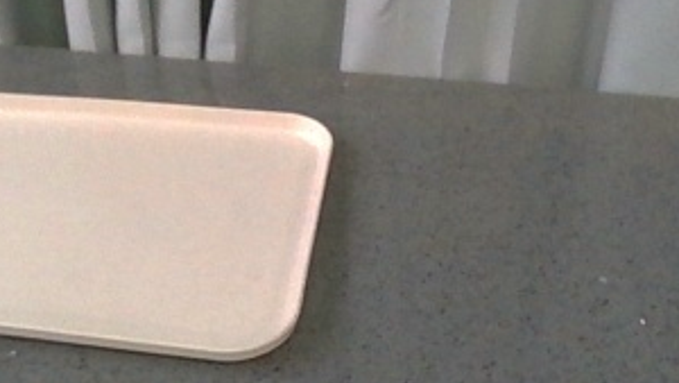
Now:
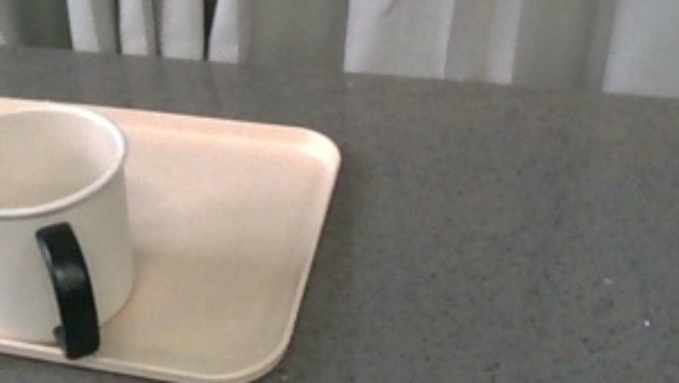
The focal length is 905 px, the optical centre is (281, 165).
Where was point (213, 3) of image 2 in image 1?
[210, 3]
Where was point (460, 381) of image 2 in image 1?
[456, 379]
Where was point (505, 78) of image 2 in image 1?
[502, 77]
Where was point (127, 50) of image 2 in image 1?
[124, 50]
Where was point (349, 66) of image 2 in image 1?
[346, 66]
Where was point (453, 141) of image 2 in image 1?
[450, 140]
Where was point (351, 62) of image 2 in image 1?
[348, 61]
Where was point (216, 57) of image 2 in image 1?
[213, 57]
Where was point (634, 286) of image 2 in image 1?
[630, 285]
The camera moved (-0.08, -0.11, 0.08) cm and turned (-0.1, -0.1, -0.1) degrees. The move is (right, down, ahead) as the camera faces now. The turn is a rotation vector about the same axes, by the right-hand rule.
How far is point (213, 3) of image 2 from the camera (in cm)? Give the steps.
Same point in image 1: (210, 3)
Lens distortion: small
With the camera's turn undone = (210, 3) rotated by (0.1, 0.1, 0.1) degrees = (212, 1)
Shift in y = 1 - 3 = -2 px, too small to triangulate
Estimated depth ~ 68.8 cm
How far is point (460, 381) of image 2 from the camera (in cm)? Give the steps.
Same point in image 1: (456, 379)
Lens distortion: small
With the camera's turn undone = (456, 379) rotated by (0.1, 0.1, 0.1) degrees = (457, 378)
Shift in x = 457 - 460 = -3 px, too small to triangulate
Estimated depth ~ 41.5 cm
